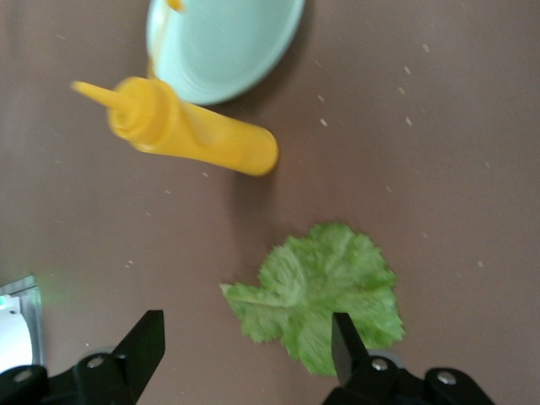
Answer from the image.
If you crop this photo from the top edge downward, is the yellow squeeze bottle near [160, 124] the last of the two to be cut away, compared with the leaf?
[1] yes [2] no
[2] no
After a horizontal flip of this photo, the gripper would be on which side of the leaf: left or right?
[1] left [2] right
[2] right
In Hebrew reading order, which of the leaf or the yellow squeeze bottle near [160, 124] would be read last?
[1] the leaf [2] the yellow squeeze bottle
[2] the yellow squeeze bottle
Sliding the camera sideways to get the yellow squeeze bottle near [160, 124] out of the shot quickest, which way should it move, right or left?
[1] right [2] left
[1] right
